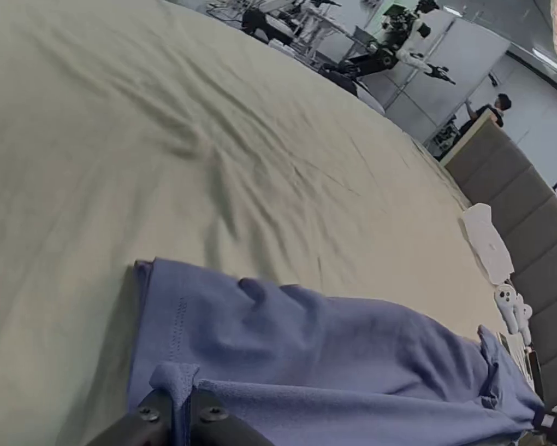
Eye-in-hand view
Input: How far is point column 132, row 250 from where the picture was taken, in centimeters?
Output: 17.7 centimeters from the camera.
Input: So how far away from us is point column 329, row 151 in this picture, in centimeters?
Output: It's roughly 49.9 centimeters from the lens.
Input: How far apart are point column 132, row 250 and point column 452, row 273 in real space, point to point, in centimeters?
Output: Best guess: 57.4 centimeters.
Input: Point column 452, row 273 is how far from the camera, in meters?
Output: Estimated at 0.549 meters.
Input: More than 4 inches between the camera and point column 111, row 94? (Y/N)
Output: Y.
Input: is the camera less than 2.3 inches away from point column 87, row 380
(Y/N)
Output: N.
